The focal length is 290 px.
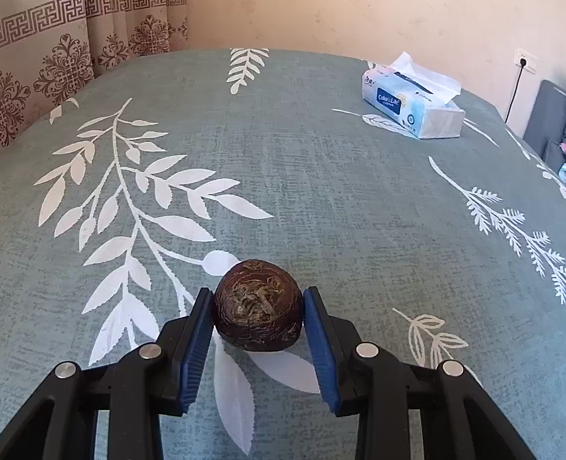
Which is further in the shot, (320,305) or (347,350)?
(320,305)

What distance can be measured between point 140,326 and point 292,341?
0.08m

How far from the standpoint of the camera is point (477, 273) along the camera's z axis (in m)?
0.18

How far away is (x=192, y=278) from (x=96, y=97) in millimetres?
340

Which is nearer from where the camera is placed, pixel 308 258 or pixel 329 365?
pixel 329 365

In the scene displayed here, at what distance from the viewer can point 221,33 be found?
0.88 metres

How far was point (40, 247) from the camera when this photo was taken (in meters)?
0.15

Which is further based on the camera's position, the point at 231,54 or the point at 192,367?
the point at 231,54

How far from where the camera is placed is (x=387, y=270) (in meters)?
0.18

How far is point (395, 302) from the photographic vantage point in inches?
6.37

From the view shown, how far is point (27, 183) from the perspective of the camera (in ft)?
0.60

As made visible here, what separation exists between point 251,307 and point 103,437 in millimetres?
92

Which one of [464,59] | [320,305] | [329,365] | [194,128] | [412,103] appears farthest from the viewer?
[464,59]

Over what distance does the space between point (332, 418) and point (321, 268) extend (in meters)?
0.09

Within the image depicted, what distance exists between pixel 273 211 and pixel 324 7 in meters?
1.01

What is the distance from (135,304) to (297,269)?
0.313ft

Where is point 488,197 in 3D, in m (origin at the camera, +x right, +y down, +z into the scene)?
(0.216, -0.031, 0.249)

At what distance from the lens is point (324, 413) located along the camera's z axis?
4.52 inches

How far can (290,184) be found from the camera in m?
0.23

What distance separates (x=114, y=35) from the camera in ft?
1.37

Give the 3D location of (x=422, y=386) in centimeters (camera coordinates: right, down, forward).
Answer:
(4.0, 4.3, 6.6)

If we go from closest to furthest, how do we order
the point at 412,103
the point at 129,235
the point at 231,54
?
the point at 129,235 < the point at 412,103 < the point at 231,54

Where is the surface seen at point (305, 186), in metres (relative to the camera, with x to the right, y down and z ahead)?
(0.018, -0.034, 0.227)
